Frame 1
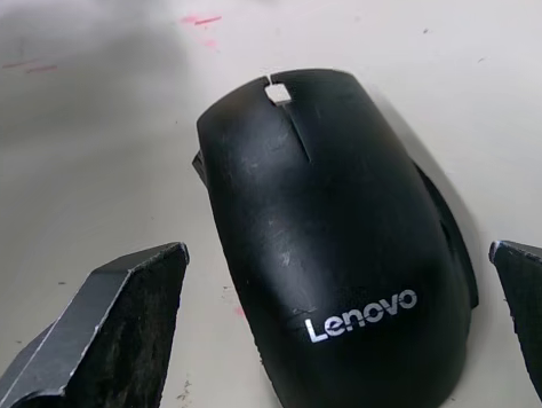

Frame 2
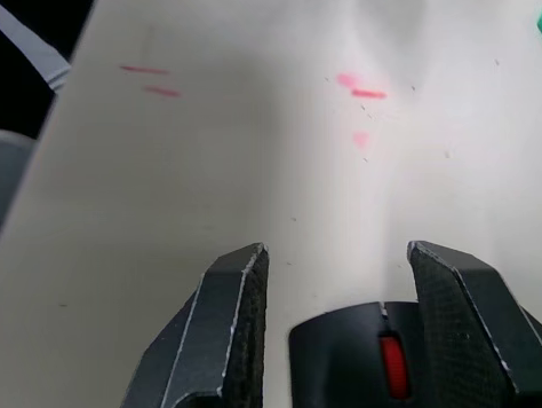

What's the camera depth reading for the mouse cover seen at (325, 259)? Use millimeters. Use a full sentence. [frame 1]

The mouse cover seen at (325, 259) is at a depth of 114 millimeters.

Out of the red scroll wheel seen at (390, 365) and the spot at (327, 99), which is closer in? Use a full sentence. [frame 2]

Comparing the red scroll wheel seen at (390, 365) and the spot at (327, 99), the smaller distance from the camera belongs to the red scroll wheel seen at (390, 365).

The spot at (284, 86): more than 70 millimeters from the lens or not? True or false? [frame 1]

true

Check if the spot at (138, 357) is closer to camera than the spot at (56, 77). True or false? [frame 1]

true

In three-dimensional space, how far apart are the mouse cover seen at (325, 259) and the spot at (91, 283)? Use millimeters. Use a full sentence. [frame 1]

The actual distance between the mouse cover seen at (325, 259) and the spot at (91, 283) is close to 60 millimeters.

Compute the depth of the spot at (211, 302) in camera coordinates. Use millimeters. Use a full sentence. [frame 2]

Seen from the camera, the spot at (211, 302) lies at a depth of 70 millimeters.

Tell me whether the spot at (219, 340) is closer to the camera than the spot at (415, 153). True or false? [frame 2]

true

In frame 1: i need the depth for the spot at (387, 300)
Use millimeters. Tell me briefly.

The scene depth at the spot at (387, 300) is 105 millimeters.

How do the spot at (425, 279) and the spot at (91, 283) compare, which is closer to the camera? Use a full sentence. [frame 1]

Between the spot at (425, 279) and the spot at (91, 283), the one that comes first in depth is the spot at (91, 283).

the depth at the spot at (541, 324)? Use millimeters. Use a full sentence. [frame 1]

In camera coordinates, the spot at (541, 324) has a depth of 79 millimeters.

